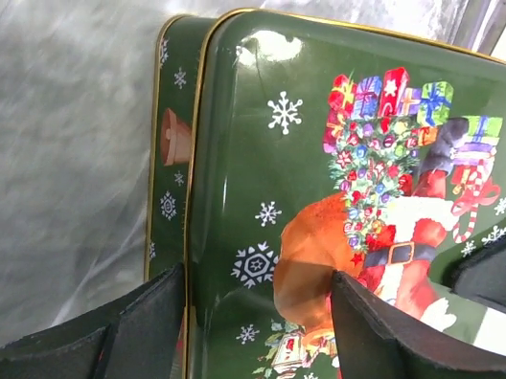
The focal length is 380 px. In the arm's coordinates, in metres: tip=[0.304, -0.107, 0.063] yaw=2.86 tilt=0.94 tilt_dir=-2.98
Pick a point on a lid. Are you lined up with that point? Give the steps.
Lid: at (375, 157)
Spot straight below the gripper: (257, 276)
Offset right in the picture ~ 0.032 m
Offset up in the picture ~ 0.047 m
Picture right, in the arm's axes = (cos(yaw), sin(yaw)) = (cos(2.86), sin(2.86)) = (-0.961, 0.278)
Picture up, in the arm's axes = (-sin(yaw), cos(yaw)) = (-0.278, -0.961)
Move = offset right * picture right + offset up * picture up = 0.032 * (-0.961, 0.278) + 0.047 * (-0.278, -0.961) = (-0.044, -0.036) m
New position = tip + move = (0.304, -0.107) + (-0.044, -0.036) = (0.260, -0.143) m
Length of the move = sqrt((-0.044)**2 + (-0.036)**2) = 0.057 m
Lined up (within 0.02 m)? 0.057 >= 0.02, so no
